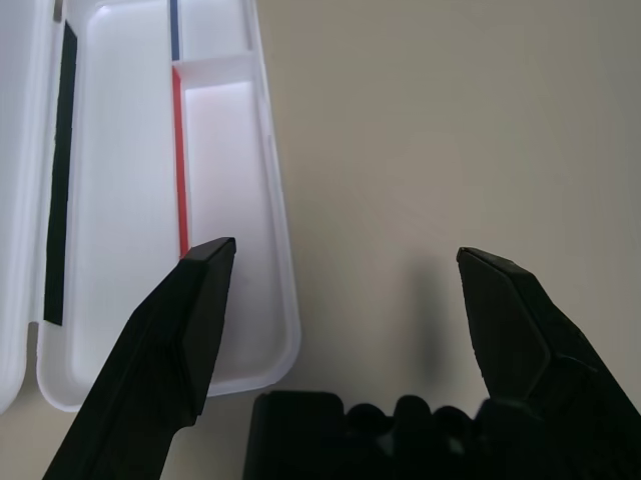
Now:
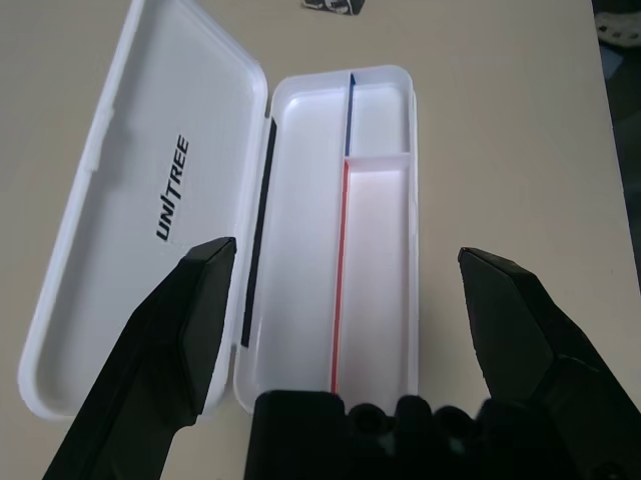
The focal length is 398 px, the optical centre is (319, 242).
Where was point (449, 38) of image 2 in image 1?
[533, 53]
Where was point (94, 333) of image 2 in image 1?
out of view
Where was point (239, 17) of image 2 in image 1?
out of view
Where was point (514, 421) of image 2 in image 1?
on the gripper
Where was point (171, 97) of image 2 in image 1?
out of view
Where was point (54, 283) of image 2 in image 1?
out of view
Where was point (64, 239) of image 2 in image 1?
out of view
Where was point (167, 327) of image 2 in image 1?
on the gripper
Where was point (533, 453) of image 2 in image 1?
on the gripper
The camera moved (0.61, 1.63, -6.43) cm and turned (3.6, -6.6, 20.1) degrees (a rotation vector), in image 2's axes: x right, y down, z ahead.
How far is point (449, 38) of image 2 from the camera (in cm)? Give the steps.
In image 1: (533, 53)
Lens distortion: small
With the camera's turn undone = (533, 53) rotated by (-3.6, 6.6, -20.1) degrees = (508, 1)
Disparity in x = 508 - 449 = 59 px
Pixels from centre = 508 - 319 = 189 px
Depth = (focal length × move right - pixels from centre × move ahead) / disparity = (398 × 0.61 - 189 × (-6.43)) / 59 = (242.78 - (-1215.27)) / 59 = 1458.05 / 59 = 24.7 cm
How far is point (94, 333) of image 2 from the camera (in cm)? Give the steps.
In image 1: out of view, so can't triangulate
Depth ≈ 14.5 cm
